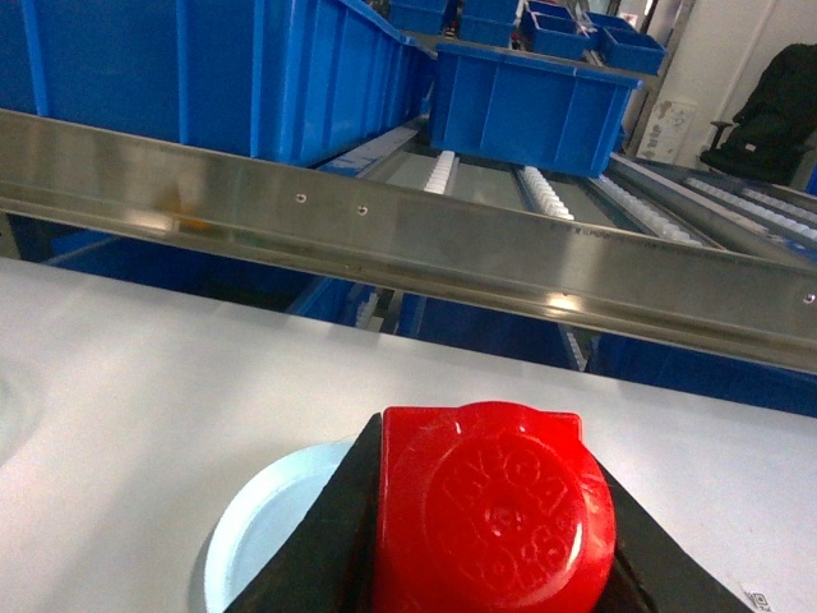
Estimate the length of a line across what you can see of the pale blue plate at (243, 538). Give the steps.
Physical size ≈ 12.5 cm
Edges: (202, 590), (319, 445)
Size in the image = √((319 − 202)² + (590 − 445)²) = 186 px
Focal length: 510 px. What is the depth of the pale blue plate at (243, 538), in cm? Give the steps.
Depth = focal length × physical size ÷ size in the image = 510 × 12.5 ÷ 186 = 34.3 cm
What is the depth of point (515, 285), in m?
0.483
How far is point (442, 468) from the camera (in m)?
0.069
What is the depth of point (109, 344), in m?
0.488
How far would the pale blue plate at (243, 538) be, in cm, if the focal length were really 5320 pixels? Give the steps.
Depth = focal length × physical size ÷ size in the image = 5320 × 12.5 ÷ 186 = 357.5 cm
